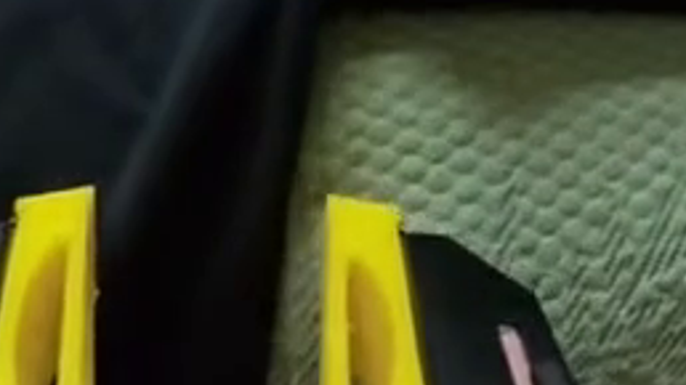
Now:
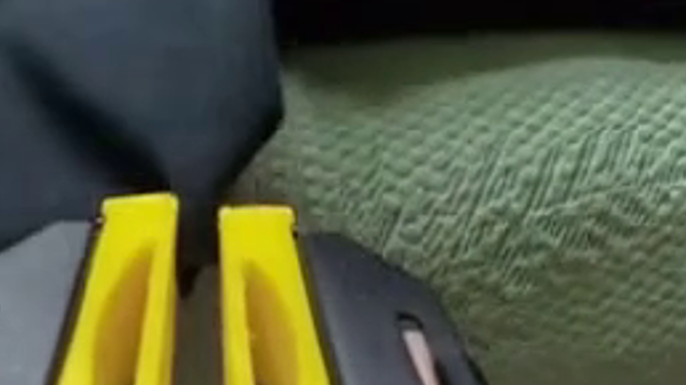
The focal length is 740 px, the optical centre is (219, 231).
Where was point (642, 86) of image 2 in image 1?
out of view
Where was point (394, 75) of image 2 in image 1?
[537, 72]
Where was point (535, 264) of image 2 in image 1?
out of view
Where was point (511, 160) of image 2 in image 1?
out of view
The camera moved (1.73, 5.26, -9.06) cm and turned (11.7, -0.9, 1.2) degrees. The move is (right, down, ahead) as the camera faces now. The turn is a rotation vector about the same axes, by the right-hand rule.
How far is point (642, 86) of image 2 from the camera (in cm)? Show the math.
Same point in image 1: out of view, so can't triangulate
Depth ≈ 25.8 cm
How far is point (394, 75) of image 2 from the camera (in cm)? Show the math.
Same point in image 1: (537, 72)
Lens distortion: too large to triangulate
Depth ≈ 27.0 cm
